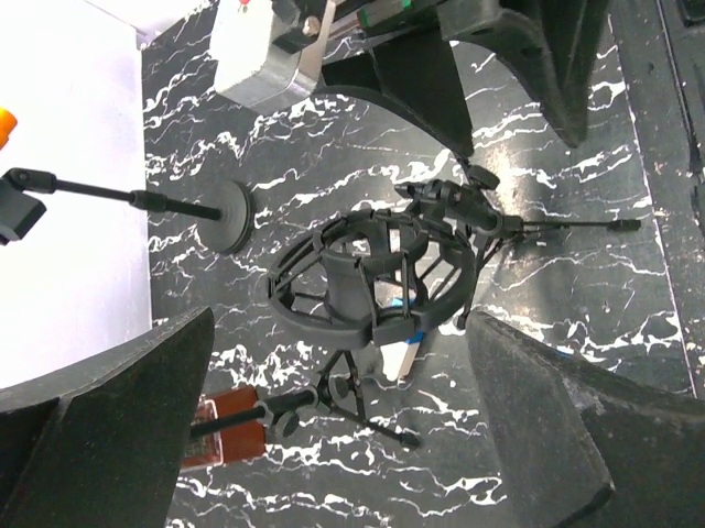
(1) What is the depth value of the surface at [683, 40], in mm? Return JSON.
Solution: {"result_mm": 358}
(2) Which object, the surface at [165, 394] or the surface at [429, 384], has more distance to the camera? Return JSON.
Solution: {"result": "surface at [429, 384]"}
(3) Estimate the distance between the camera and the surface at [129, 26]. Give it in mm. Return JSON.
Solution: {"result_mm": 793}
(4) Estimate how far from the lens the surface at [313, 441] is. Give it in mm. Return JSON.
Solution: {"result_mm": 529}
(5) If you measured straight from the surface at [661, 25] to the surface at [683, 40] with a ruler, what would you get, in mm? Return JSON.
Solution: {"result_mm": 23}
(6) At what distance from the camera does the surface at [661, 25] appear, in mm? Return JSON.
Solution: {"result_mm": 368}
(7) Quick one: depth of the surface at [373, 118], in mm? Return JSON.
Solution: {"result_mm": 512}
